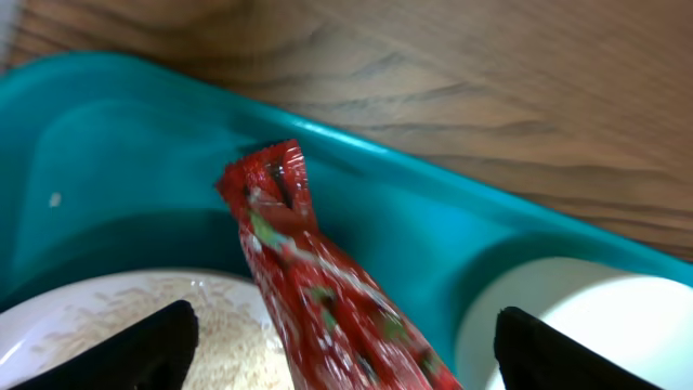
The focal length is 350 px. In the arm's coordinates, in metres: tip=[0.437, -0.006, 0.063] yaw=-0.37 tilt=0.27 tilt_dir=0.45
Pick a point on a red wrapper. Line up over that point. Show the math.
Red wrapper: at (357, 347)
Going straight down, the gripper lands at: (332, 282)
Offset right in the picture ≈ 0.007 m
Offset up in the picture ≈ -0.022 m
Picture right, in the arm's axes = (cos(yaw), sin(yaw)) = (cos(-0.37), sin(-0.37)) = (0.932, -0.362)
Picture up, in the arm's axes = (-sin(yaw), cos(yaw)) = (0.362, 0.932)
Move = offset right × picture right + offset up × picture up = 0.007 × (0.932, -0.362) + (-0.022) × (0.362, 0.932) = (-0.001, -0.023) m
New position = tip + move = (0.437, -0.006) + (-0.001, -0.023) = (0.436, -0.029) m
Distance to move = √((-0.001)² + (-0.023)²) = 0.023 m
Lined up already (within 0.02 m)? 0.023 ≥ 0.02, so no
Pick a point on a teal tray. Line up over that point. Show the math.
Teal tray: at (123, 134)
Going straight down, the gripper lands at: (332, 282)
Offset right in the picture ≈ -0.073 m
Offset up in the picture ≈ 0.045 m
Picture right, in the arm's axes = (cos(yaw), sin(yaw)) = (cos(-0.37), sin(-0.37)) = (0.932, -0.362)
Picture up, in the arm's axes = (-sin(yaw), cos(yaw)) = (0.362, 0.932)
Move = offset right × picture right + offset up × picture up = -0.073 × (0.932, -0.362) + 0.045 × (0.362, 0.932) = (-0.052, 0.068) m
New position = tip + move = (0.437, -0.006) + (-0.052, 0.068) = (0.385, 0.062) m
Distance to move = √((-0.052)² + 0.068²) = 0.086 m
Lined up already (within 0.02 m)? 0.086 ≥ 0.02, so no
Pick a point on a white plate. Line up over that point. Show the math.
White plate: at (63, 321)
Going straight down, the gripper lands at: (332, 282)
Offset right in the picture ≈ -0.102 m
Offset up in the picture ≈ -0.027 m
Picture right, in the arm's axes = (cos(yaw), sin(yaw)) = (cos(-0.37), sin(-0.37)) = (0.932, -0.362)
Picture up, in the arm's axes = (-sin(yaw), cos(yaw)) = (0.362, 0.932)
Move = offset right × picture right + offset up × picture up = -0.102 × (0.932, -0.362) + (-0.027) × (0.362, 0.932) = (-0.105, 0.012) m
New position = tip + move = (0.437, -0.006) + (-0.105, 0.012) = (0.332, 0.006) m
Distance to move = √((-0.105)² + 0.012²) = 0.106 m
Lined up already (within 0.02 m)? 0.106 ≥ 0.02, so no
